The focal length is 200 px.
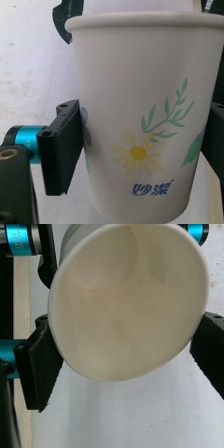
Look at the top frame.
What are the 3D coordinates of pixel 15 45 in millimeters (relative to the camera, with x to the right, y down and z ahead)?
(-100, -69, 215)

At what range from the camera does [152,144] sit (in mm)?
70

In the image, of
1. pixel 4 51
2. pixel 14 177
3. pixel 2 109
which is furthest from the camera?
pixel 4 51

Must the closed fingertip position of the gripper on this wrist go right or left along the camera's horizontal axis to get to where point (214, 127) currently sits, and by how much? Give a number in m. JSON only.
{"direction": "right", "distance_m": 0.028}

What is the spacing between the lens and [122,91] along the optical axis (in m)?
0.065

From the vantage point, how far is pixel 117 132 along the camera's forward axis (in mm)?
71

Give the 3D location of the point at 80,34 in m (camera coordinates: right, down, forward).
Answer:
(-0.010, -0.026, 0.067)

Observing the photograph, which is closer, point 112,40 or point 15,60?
point 112,40

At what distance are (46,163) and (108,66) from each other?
0.041 m

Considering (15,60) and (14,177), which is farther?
(15,60)

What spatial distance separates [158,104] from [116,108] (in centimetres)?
1.4

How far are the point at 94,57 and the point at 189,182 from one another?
0.210 feet

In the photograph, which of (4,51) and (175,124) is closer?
(175,124)

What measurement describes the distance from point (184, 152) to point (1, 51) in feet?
0.692

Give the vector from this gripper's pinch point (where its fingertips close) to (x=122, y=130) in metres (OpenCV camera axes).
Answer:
(-0.012, -0.001, -0.043)

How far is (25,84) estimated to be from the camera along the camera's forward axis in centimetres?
19.7

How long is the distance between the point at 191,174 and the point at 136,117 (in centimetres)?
3.9

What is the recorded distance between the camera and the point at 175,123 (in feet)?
0.222

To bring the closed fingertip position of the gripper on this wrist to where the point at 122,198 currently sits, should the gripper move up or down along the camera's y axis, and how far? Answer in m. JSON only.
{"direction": "down", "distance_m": 0.027}

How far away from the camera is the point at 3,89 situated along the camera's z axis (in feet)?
0.642

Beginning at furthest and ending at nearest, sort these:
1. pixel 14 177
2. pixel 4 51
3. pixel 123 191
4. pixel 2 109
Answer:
pixel 4 51 > pixel 2 109 > pixel 123 191 > pixel 14 177

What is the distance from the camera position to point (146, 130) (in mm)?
68

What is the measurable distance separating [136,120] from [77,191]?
0.375 feet

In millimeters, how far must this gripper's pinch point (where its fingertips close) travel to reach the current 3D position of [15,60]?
158

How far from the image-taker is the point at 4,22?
22.7 centimetres

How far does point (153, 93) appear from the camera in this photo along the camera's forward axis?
0.063 metres

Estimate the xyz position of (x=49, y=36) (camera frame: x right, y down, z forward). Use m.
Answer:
(-0.065, -0.081, 0.218)
